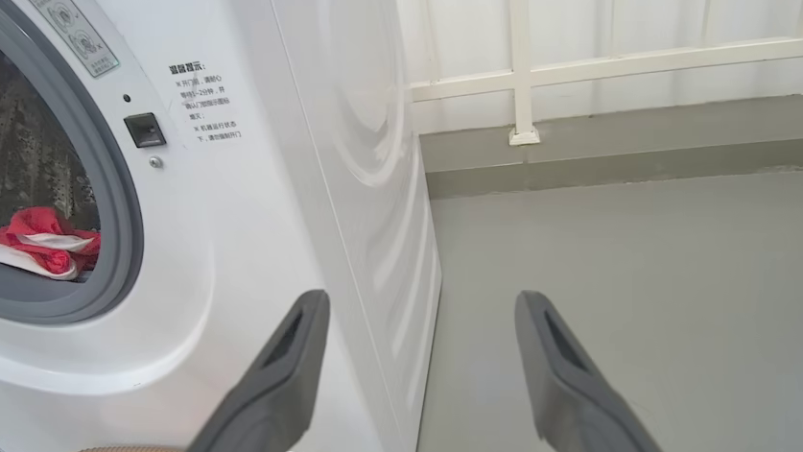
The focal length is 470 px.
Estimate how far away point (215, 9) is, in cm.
24.2
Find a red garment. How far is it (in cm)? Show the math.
Location: (38, 244)
Edges: (25, 269), (40, 207)
Size in the image = sqrt((40 - 25)^2 + (269 - 207)^2) = 64 px
Real size: about 6.5 cm
Distance from the camera = focal length * real size / size in the image = 470 * 6.5 / 64 = 47.7 cm
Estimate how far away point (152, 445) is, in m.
0.497
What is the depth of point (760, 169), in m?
0.912
